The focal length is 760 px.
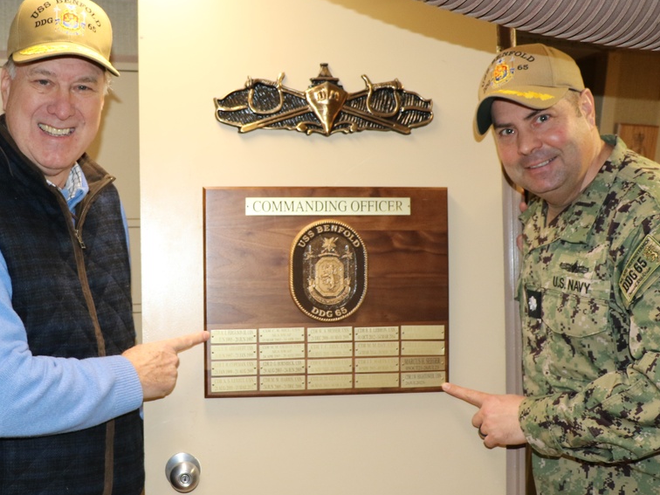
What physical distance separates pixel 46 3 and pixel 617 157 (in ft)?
4.17

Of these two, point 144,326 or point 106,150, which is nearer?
point 144,326

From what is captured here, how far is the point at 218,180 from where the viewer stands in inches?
70.2

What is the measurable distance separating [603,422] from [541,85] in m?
0.72

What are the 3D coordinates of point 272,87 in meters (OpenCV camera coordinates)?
(-0.13, -0.37, 1.79)

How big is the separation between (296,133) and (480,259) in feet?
1.83

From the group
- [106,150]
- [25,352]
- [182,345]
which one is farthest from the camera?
[106,150]

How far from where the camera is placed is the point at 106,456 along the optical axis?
159 centimetres

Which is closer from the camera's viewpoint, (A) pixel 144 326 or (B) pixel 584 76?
(A) pixel 144 326

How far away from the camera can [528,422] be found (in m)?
1.63

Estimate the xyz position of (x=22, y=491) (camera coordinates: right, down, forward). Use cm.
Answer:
(-59, 47, 147)

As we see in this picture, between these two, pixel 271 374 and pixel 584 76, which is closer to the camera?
pixel 271 374

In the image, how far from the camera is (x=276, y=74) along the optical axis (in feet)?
5.92

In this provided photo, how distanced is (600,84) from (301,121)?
196 centimetres

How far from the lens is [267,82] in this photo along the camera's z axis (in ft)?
5.85

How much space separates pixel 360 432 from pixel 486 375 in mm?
346

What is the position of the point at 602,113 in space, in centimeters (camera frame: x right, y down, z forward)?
(117, -58, 330)

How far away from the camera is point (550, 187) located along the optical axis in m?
1.69

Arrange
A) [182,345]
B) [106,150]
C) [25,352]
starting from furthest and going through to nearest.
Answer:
1. [106,150]
2. [182,345]
3. [25,352]

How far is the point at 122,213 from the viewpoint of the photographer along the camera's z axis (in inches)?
71.5

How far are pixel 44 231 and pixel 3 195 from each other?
10 centimetres

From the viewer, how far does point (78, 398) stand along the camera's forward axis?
56.2 inches

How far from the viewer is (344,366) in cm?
182
